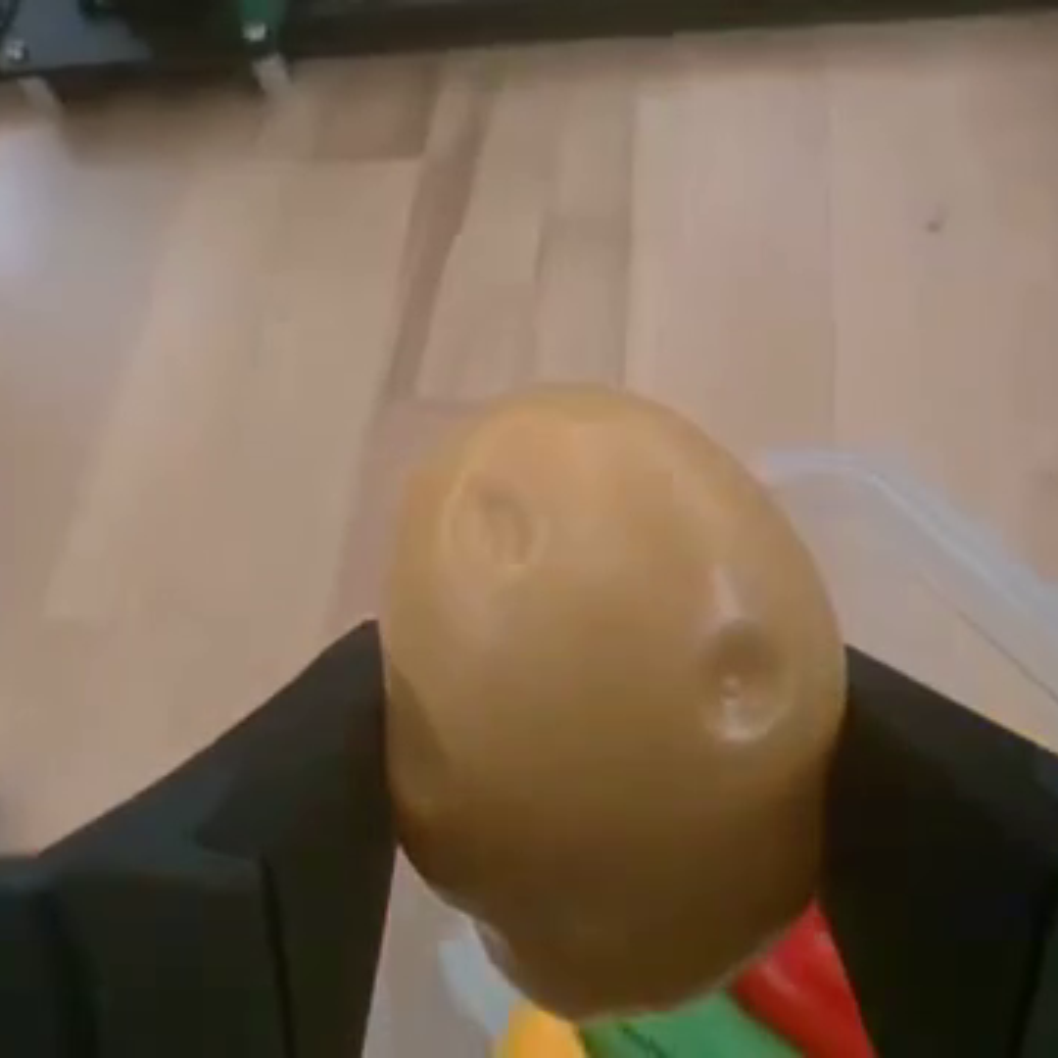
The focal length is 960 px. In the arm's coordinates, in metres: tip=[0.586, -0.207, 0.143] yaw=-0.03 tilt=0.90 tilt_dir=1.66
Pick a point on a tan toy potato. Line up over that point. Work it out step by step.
Tan toy potato: at (609, 692)
Where the gripper would land: (574, 684)
Offset right in the image ≈ 0.004 m
Offset up in the image ≈ -0.012 m
Image right, in the arm's axes = (cos(yaw), sin(yaw)) = (cos(-0.03), sin(-0.03)) = (1.000, -0.030)
Image up, in the arm's axes = (-sin(yaw), cos(yaw)) = (0.030, 1.000)
Move = offset right × image right + offset up × image up = 0.004 × (1.000, -0.030) + (-0.012) × (0.030, 1.000) = (0.004, -0.012) m
Target = tip + move = (0.586, -0.207) + (0.004, -0.012) = (0.590, -0.219) m
Distance to move = √(0.004² + (-0.012)²) = 0.013 m
Lined up to begin with (within 0.02 m)? 0.013 < 0.02, so yes
